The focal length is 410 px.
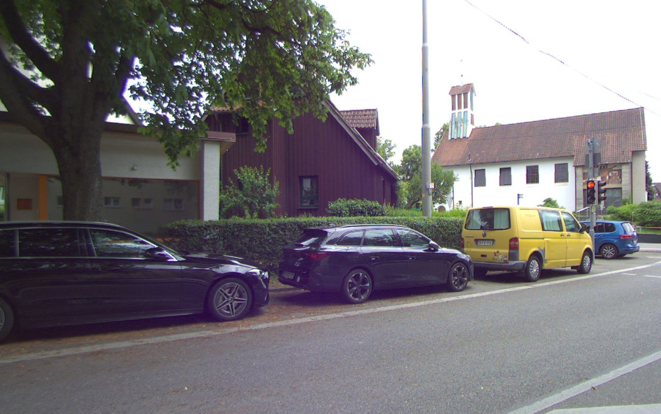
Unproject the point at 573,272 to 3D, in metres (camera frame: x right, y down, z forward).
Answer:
(7.09, 1.84, 11.56)

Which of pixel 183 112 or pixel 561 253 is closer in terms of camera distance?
pixel 183 112

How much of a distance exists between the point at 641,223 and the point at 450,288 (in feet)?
101

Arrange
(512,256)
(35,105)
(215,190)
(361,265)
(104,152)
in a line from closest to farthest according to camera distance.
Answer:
(361,265)
(35,105)
(512,256)
(104,152)
(215,190)

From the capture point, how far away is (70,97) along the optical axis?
8017 mm

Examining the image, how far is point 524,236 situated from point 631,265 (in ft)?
19.7

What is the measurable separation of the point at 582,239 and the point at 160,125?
476 inches

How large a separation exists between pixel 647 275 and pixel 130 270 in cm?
1240

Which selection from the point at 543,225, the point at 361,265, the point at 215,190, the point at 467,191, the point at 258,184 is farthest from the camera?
the point at 467,191

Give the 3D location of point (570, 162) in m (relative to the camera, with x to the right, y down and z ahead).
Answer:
(27.28, -4.92, 45.04)

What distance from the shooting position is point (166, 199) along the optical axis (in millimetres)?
18420

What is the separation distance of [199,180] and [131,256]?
27.9 feet

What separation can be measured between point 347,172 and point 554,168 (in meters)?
52.2

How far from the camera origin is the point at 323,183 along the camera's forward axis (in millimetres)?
17983

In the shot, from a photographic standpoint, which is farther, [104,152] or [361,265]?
[104,152]

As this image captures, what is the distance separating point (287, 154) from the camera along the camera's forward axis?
18393 mm

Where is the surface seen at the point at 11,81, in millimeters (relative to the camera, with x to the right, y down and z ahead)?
(-5520, -2093, 7676)

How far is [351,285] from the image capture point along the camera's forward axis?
7.59 metres

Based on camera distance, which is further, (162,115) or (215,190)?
(215,190)

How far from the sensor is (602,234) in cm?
1691

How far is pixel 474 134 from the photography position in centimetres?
5779

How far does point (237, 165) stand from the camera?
50.5 ft

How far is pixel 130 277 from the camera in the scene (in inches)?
226
